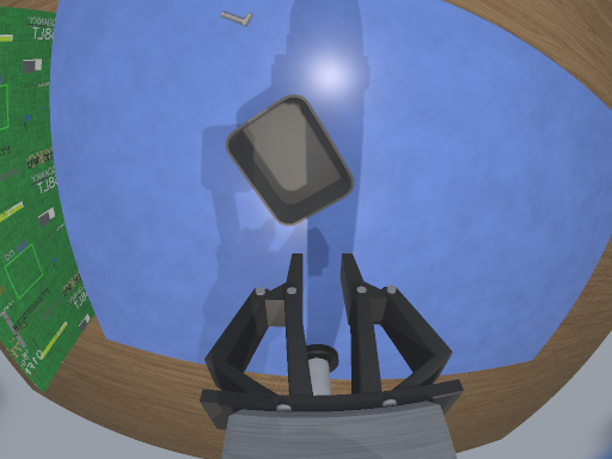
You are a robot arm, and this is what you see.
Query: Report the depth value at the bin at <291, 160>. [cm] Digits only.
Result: 34.2
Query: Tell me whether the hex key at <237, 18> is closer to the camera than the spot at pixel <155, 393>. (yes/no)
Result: Yes.
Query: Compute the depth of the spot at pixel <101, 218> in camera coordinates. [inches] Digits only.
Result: 14.9
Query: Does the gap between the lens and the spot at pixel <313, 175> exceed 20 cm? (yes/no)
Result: Yes.
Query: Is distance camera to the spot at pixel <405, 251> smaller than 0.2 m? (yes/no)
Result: No.
